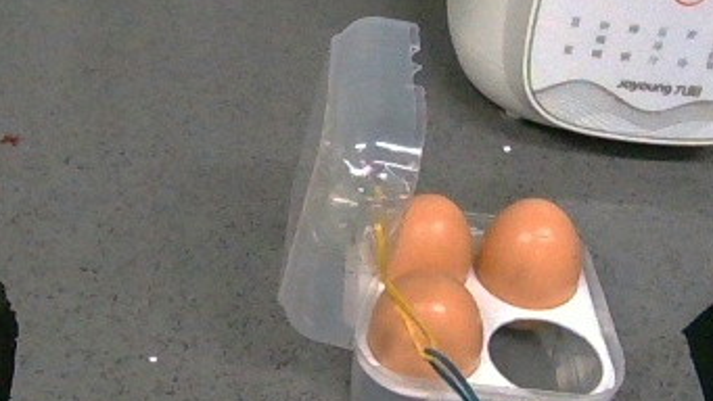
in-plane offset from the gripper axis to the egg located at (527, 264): 87 mm right, then 133 mm down
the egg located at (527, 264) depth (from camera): 321 mm
